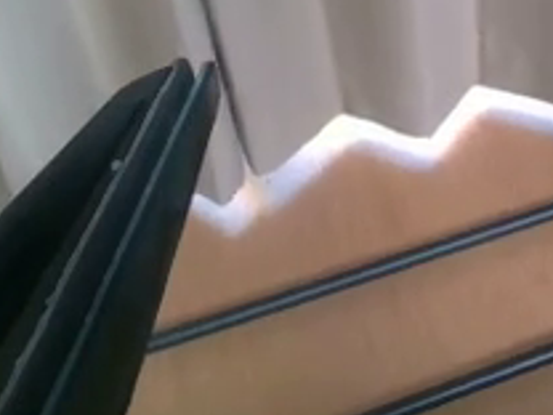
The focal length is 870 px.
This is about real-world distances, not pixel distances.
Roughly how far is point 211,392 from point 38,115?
31.9cm

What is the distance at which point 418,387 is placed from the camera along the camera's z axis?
2.877ft

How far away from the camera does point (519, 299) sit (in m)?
0.916

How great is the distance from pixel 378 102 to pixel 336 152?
105 mm

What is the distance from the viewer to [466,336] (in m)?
0.901

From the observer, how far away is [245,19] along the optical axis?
0.863 meters

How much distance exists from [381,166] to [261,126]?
0.180 metres

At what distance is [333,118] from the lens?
1055 millimetres

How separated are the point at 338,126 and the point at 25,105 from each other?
14.44 inches

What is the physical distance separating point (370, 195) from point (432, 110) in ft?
0.412

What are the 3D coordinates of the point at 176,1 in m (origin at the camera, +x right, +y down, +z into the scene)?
(-0.088, -0.188, 0.808)

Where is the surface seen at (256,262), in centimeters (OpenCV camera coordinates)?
(-1.8, 5.8, 101.3)

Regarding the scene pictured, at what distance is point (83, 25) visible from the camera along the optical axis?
87.8 cm

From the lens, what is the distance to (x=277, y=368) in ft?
3.028

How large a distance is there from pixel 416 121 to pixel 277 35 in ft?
0.690

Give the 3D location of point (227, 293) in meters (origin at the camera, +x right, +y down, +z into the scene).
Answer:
(-0.048, 0.091, 0.994)

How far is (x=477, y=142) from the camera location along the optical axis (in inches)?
42.23

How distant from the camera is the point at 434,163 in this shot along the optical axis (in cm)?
106.2
